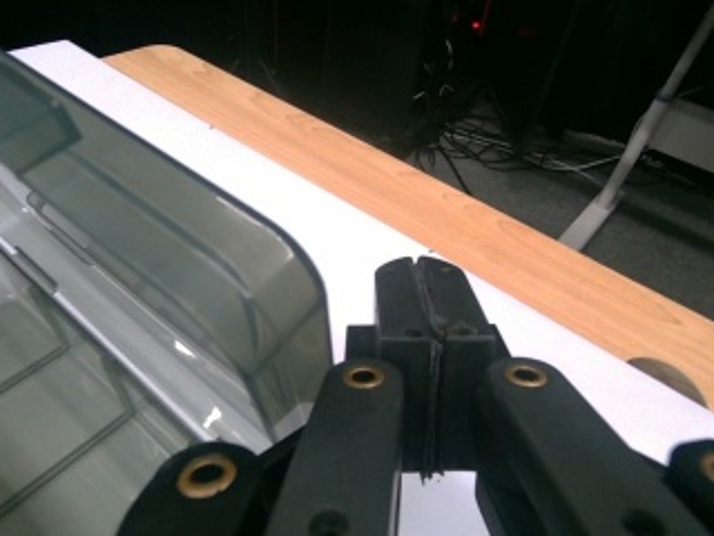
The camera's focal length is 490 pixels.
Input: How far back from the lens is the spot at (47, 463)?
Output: 7.5 inches.
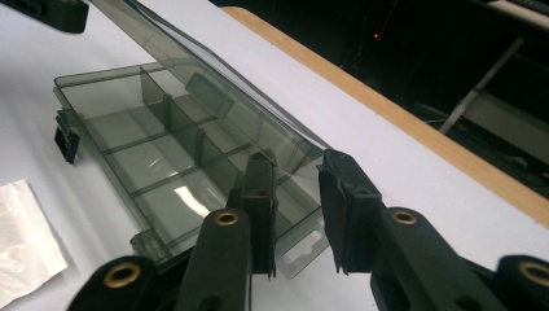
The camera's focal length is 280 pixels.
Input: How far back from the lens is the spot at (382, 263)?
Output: 2.8 inches.
